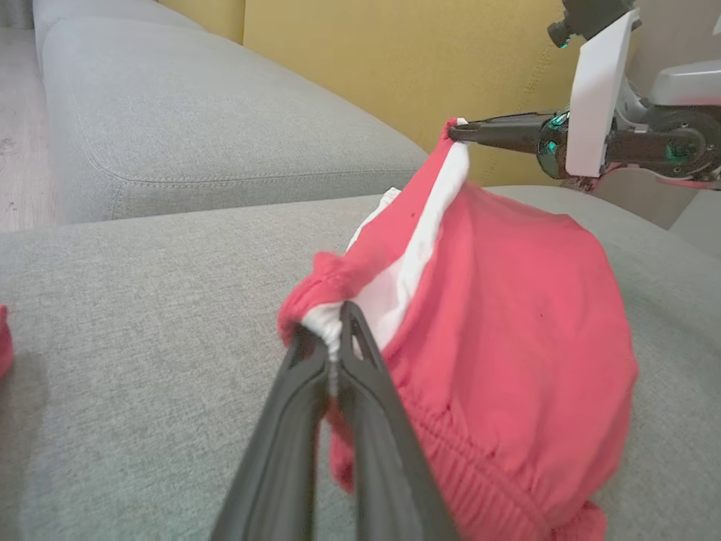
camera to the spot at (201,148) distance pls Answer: 16.7 inches.
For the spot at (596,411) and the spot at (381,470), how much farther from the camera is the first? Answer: 3.4 inches.
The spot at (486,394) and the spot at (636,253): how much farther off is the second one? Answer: 10.3 inches.
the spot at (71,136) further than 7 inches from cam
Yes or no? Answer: Yes.
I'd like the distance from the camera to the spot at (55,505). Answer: 3.9 inches.
